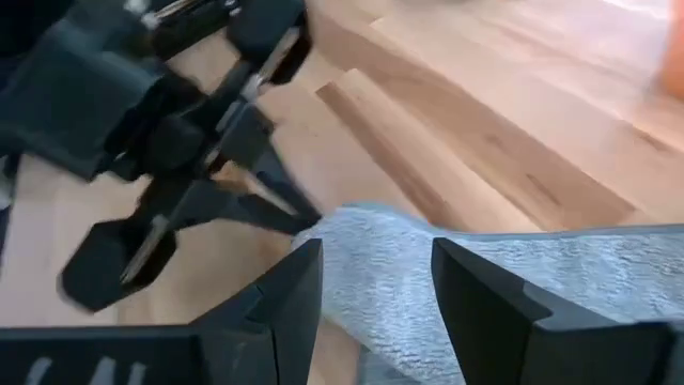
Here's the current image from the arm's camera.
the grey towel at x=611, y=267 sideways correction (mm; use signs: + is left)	-115
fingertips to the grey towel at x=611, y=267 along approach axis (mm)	45
